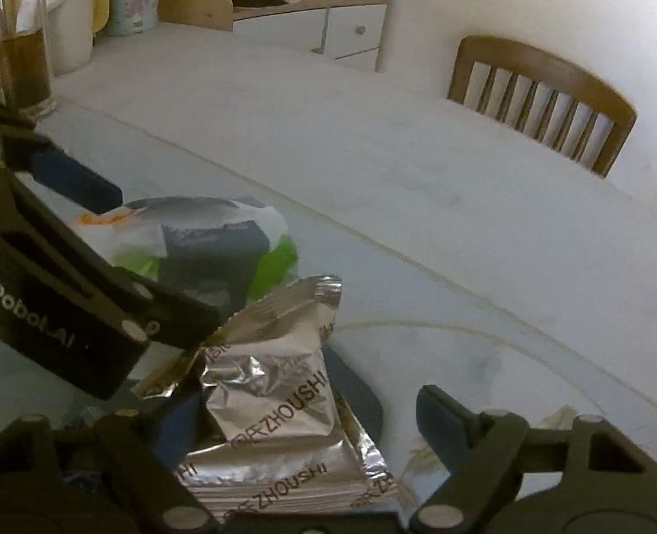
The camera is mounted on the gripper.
Measure the white cabinet at [340, 31] to the surface at [540, 35], straight line. Answer in cm. Reply in plain English.
Estimated: 48.7 cm.
the depth at the white cabinet at [340, 31], in cm? Reply in plain English.
Approximately 89.5 cm.
Figure out whether the white kettle at [71, 19] or the surface at [437, 82] is nearer the camera. Reply in plain English.
The closer one is the white kettle at [71, 19].
Along the camera's depth axis, how much farther is the surface at [540, 35] than the surface at [533, 298], in cm? Reply in plain English.
Something like 59.5 cm.
How much is the distance from the surface at [631, 126] to the white kettle at [71, 19], in cm? Reply in plain English.
Around 107.4 cm.
Estimate the distance between the camera and the surface at [331, 3]. Answer in cm. Reply in plain English.
Close to 82.9 cm.
The surface at [372, 114] vs the surface at [432, 403]: is the first one farther from the camera? (Y/N)
Y
